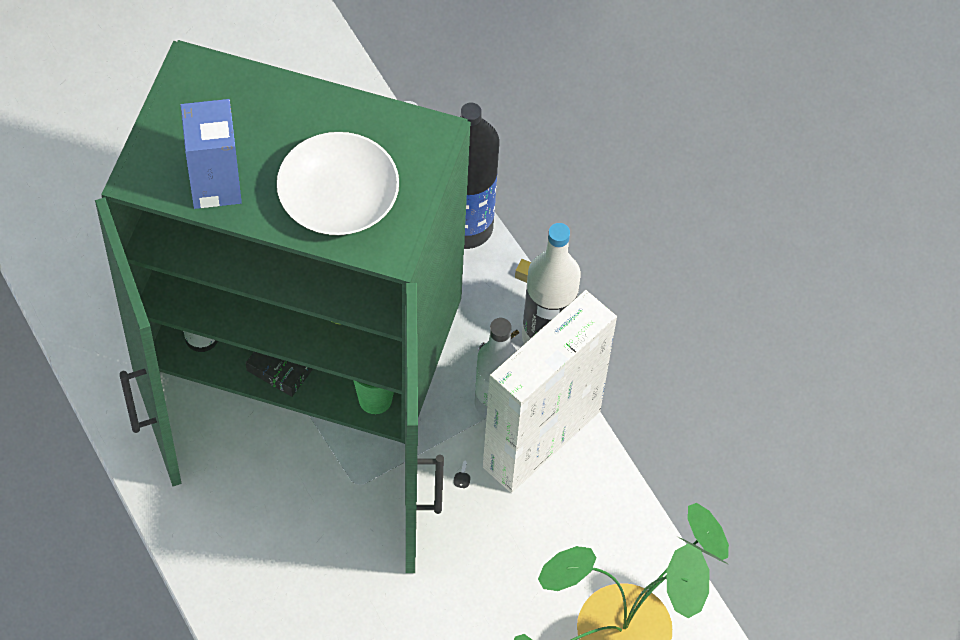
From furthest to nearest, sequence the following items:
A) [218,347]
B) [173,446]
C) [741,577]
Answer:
[741,577] → [218,347] → [173,446]

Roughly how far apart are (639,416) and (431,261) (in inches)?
45.06

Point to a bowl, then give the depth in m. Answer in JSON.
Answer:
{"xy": [338, 183], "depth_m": 2.918}

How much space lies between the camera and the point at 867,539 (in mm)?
3936

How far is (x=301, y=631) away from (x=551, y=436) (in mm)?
452

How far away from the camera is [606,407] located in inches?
159.37

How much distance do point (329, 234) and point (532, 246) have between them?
136.0 cm

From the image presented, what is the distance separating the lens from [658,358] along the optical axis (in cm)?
410.1

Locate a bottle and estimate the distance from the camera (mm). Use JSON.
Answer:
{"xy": [550, 282], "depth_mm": 3170}

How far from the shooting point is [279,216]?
2.90m

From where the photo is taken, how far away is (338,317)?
3.00m

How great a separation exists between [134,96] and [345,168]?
2.455 ft

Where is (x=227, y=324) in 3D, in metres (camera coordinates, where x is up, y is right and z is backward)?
(-0.006, -0.361, -3.167)

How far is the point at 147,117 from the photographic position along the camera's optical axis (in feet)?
9.72

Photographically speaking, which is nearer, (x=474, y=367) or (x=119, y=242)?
(x=119, y=242)

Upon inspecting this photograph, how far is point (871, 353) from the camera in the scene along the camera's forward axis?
412.1 cm

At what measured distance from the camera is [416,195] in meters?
2.92

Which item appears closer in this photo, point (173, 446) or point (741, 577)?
point (173, 446)

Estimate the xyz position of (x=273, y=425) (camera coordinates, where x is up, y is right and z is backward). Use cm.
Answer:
(-15.6, -30.5, -327.7)
